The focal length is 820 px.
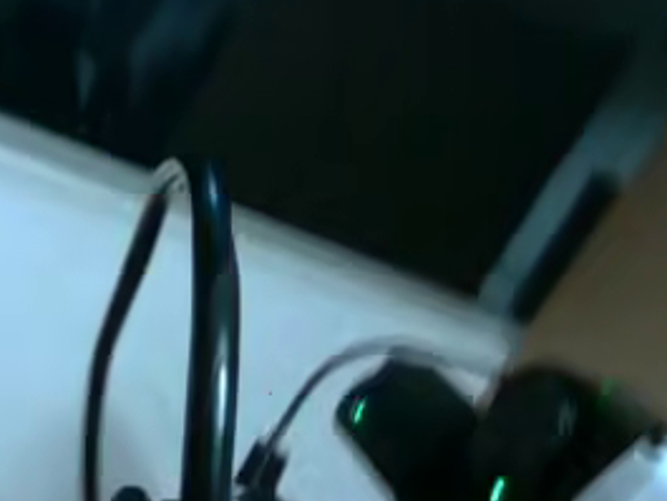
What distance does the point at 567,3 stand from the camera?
103.4 cm

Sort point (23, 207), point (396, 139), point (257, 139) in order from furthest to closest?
point (396, 139) → point (257, 139) → point (23, 207)

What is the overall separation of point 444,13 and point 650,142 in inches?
12.77

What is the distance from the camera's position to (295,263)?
2.605ft

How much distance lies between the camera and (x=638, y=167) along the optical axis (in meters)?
1.07

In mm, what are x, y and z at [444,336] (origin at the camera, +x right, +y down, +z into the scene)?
(125, 101, 1001)

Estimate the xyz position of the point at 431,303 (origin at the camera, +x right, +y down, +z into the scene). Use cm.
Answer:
(10.8, 6.1, 98.2)

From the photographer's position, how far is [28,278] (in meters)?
0.61

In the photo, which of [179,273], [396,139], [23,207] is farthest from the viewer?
[396,139]

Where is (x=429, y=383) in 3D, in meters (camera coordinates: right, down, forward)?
(0.050, 0.074, 0.468)

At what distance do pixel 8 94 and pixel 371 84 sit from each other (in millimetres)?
399

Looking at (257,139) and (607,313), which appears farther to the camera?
(607,313)

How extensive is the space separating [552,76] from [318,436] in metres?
0.53

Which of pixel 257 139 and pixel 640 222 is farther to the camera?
pixel 640 222

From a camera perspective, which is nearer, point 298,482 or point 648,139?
point 298,482

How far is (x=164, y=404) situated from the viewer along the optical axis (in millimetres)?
761

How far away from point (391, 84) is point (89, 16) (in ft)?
1.19

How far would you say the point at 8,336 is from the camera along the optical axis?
2.029 ft

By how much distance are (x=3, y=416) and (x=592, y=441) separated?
47.1 cm

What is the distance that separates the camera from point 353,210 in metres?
0.95

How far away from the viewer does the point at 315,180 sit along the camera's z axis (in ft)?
2.95

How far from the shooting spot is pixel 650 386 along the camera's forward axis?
98.6 centimetres

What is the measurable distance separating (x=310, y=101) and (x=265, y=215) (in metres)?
0.13
